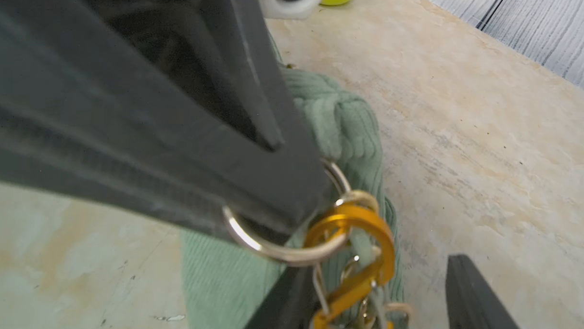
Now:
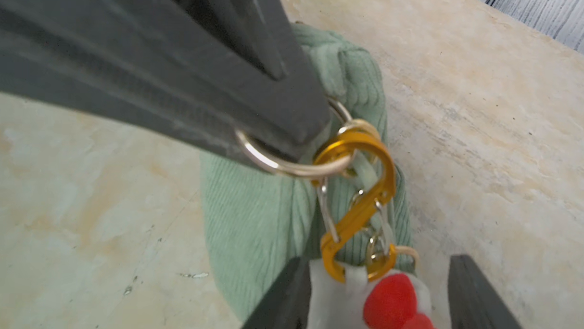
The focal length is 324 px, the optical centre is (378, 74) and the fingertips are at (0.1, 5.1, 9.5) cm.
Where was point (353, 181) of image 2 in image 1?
[347, 250]
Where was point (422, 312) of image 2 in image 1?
out of view
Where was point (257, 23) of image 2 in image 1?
[250, 83]
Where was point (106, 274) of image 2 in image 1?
[70, 318]
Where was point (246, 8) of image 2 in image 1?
[237, 64]
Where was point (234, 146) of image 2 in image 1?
[221, 226]
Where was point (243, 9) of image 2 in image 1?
[234, 65]
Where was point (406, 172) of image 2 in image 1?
[397, 202]
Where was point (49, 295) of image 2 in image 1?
out of view
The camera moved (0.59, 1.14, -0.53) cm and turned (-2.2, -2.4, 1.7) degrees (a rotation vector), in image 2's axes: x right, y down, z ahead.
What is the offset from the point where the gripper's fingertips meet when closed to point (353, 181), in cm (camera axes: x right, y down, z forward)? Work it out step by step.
Match in image 1: (347, 250)
Lens distortion: small, but non-square pixels can throw off triangulation
Estimated depth ≈ 10.1 cm
Right of the camera ≈ -0.8 cm
Down from the camera ≈ 3.1 cm
From the fingertips = (right, down, depth) − fingertips = (-0.8, 3.1, 10.1) − (0.1, 5.1, 9.5) = (-0.9, -2.0, 0.6) cm
Between the fingers? maybe
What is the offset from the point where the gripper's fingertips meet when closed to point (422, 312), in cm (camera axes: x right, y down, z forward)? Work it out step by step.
Match in image 1: out of view, so can't triangulate
Estimated depth ≈ 10.2 cm
Right of the camera ≈ 1.4 cm
Down from the camera ≈ 7.0 cm
From the fingertips = (right, down, depth) − fingertips = (1.4, 7.0, 10.2) − (0.1, 5.1, 9.5) = (1.3, 1.9, 0.7) cm
Between the fingers? no
